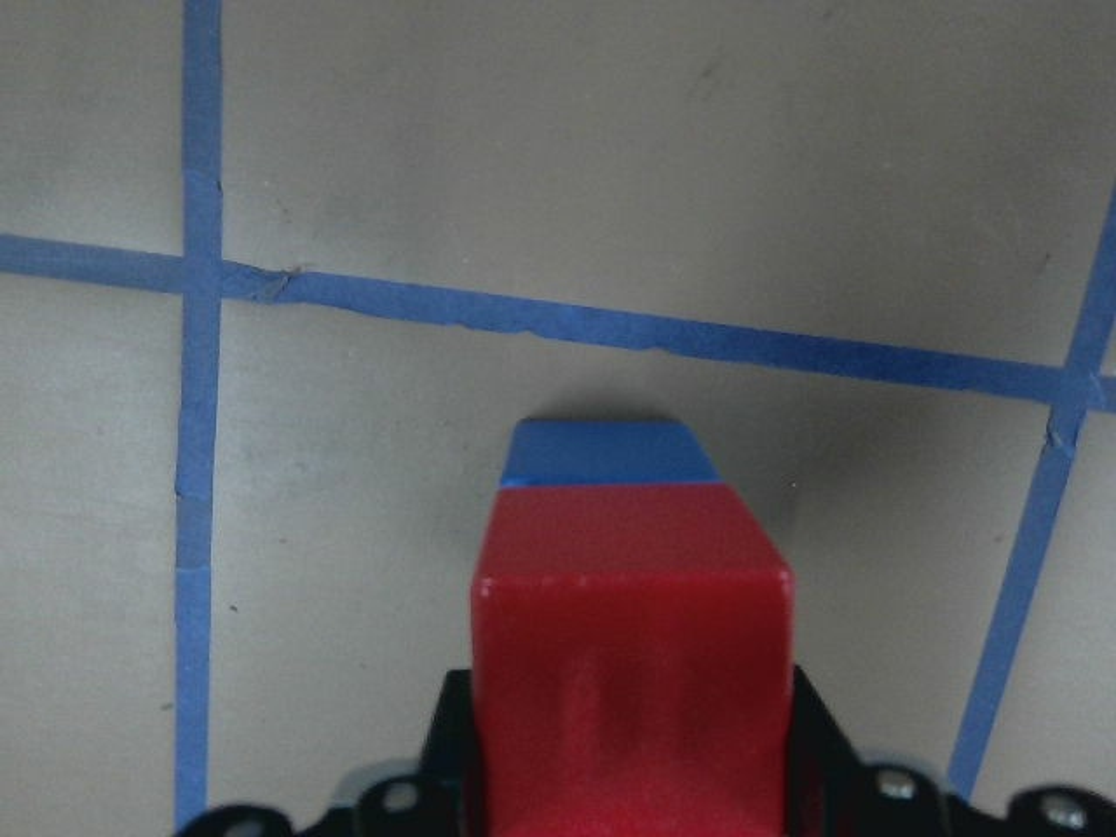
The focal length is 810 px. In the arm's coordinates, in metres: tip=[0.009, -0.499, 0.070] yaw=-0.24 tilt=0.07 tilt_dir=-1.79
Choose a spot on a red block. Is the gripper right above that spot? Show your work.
Red block: at (633, 602)
Going straight down, the gripper lands at: (621, 710)
Gap right in the picture ≈ 0.000 m
Gap up in the picture ≈ 0.035 m
Picture right, in the arm's axes = (cos(yaw), sin(yaw)) = (cos(-0.24), sin(-0.24)) = (0.971, -0.238)
Picture up, in the arm's axes = (-sin(yaw), cos(yaw)) = (0.238, 0.971)
Move = gap right · picture right + gap up · picture up = 0.000 · (0.971, -0.238) + 0.035 · (0.238, 0.971) = (0.008, 0.034) m
Goal = tip + move = (0.009, -0.499) + (0.008, 0.034) = (0.017, -0.465) m
Distance to move = √(0.008² + 0.034²) = 0.035 m
Lined up (within 0.02 m)? 0.035 ≥ 0.02, so no
